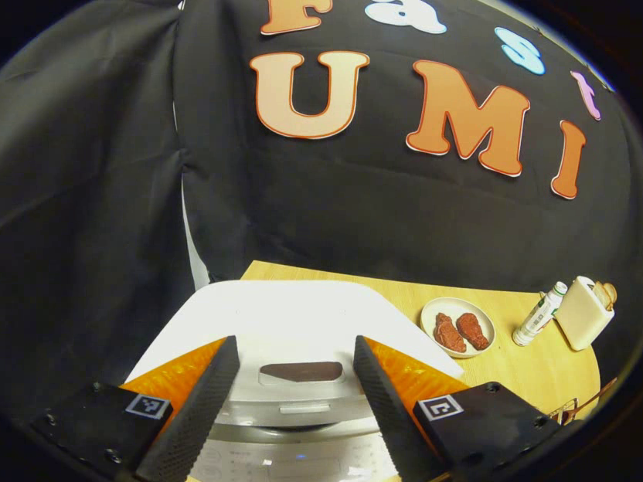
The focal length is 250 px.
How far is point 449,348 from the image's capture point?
17.16 inches

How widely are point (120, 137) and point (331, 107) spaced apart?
57.2 cm

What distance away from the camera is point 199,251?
876mm

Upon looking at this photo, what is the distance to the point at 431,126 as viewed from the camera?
0.52 m

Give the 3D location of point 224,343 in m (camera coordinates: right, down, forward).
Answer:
(-0.061, 0.075, 0.137)

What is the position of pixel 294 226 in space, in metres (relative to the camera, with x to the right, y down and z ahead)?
(-0.079, -0.048, 0.732)

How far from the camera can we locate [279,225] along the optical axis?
743 millimetres

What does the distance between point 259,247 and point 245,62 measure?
2.287 ft

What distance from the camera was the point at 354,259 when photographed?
73.3 cm

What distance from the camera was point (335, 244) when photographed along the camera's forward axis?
725mm

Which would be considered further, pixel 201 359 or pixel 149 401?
pixel 201 359

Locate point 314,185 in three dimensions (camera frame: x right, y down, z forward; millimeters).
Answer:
(-16, -172, 661)

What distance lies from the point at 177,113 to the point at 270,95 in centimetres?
33.6

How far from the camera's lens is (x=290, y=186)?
0.68 m

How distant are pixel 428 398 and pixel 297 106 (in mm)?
695

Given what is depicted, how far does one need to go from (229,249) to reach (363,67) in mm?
818

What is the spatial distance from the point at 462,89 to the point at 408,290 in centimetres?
64.7

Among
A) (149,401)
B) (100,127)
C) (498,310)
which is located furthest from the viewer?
(498,310)

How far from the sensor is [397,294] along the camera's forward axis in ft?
2.11

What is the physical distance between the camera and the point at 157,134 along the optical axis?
56.9cm

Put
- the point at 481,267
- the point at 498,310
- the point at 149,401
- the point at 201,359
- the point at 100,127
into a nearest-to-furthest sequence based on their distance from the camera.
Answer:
1. the point at 149,401
2. the point at 201,359
3. the point at 100,127
4. the point at 498,310
5. the point at 481,267

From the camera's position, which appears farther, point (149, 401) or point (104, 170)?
point (104, 170)
